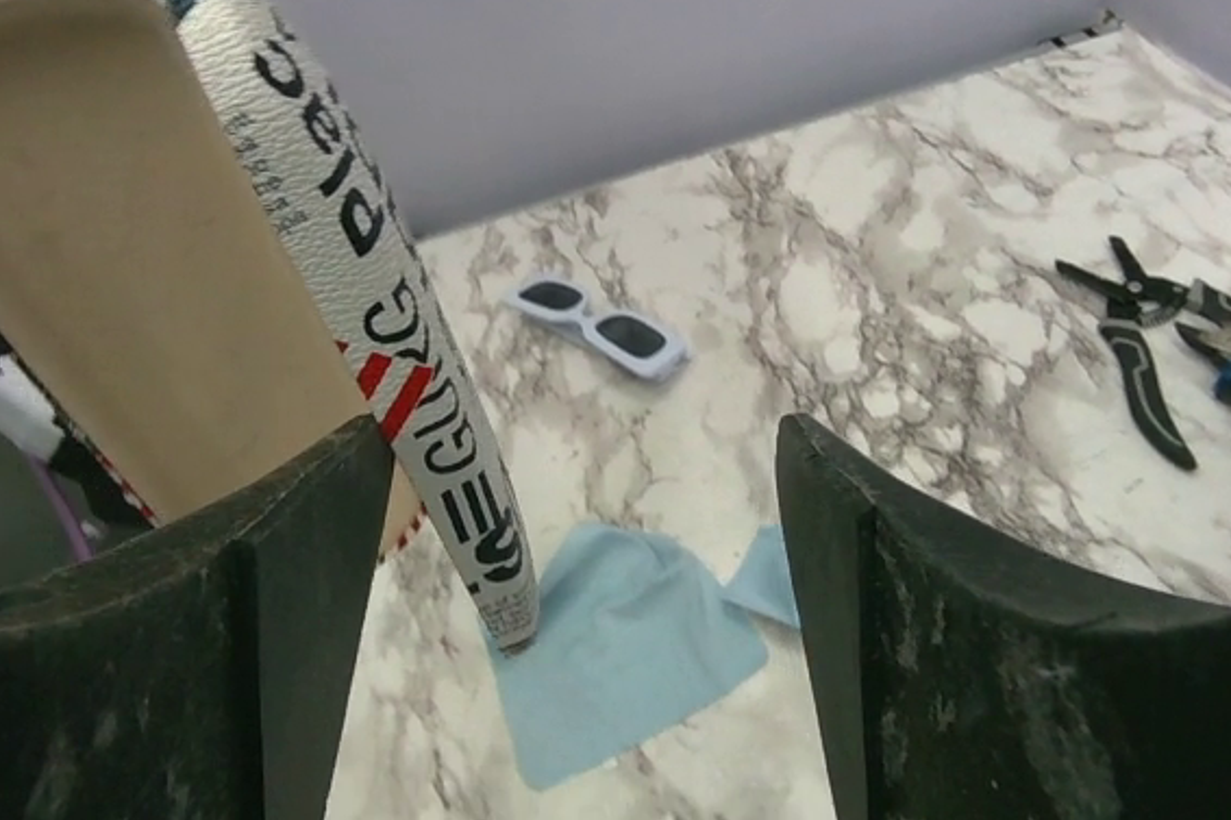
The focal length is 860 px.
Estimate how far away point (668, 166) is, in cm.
72.8
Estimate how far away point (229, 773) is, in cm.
8.3
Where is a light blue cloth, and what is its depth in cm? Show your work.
Position in the image: (640, 647)
Edges: (501, 692), (714, 579)
Apparent span = √((714 - 501)² + (692 - 579)²) = 241 px
Actual span ≈ 12.9 cm
Distance from the camera = focal length × actual span / apparent span = 860 × 12.9 / 241 = 46.0 cm
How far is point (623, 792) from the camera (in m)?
0.406
